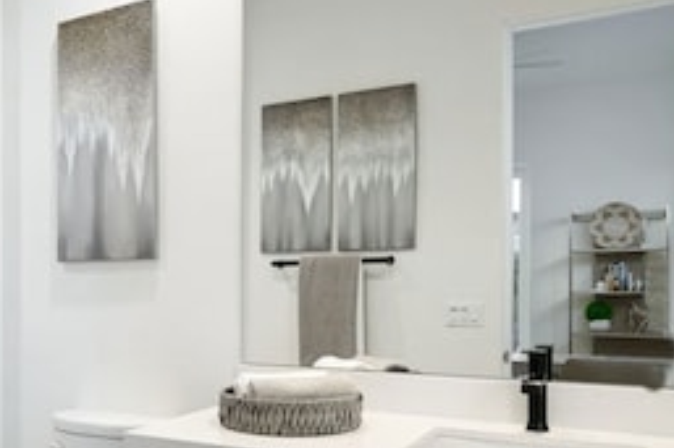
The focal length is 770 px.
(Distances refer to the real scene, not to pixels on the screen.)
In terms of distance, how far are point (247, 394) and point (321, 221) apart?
61 centimetres

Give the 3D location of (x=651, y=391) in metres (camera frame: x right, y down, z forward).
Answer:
(0.66, 0.37, 1.80)

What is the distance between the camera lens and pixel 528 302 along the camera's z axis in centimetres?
189

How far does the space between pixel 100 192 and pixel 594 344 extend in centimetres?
143

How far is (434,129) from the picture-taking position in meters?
2.03

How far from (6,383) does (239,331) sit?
936 millimetres

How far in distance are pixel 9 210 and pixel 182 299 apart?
30.1 inches

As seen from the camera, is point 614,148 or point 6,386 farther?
point 6,386

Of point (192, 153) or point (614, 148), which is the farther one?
point (192, 153)

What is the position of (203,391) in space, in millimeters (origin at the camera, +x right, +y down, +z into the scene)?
(-391, 485, 2146)

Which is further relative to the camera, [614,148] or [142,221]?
[142,221]

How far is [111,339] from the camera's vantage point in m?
2.28

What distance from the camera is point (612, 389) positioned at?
1.82 m

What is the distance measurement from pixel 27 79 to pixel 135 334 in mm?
971

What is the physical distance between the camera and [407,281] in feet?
6.54

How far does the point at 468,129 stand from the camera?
200 cm

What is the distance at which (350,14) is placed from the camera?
2.13 meters

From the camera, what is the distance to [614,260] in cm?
182

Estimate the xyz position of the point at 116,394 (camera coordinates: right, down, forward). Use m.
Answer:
(-0.68, 0.53, 2.25)

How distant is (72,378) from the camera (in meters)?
2.33

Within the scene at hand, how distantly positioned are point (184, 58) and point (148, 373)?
0.94 m
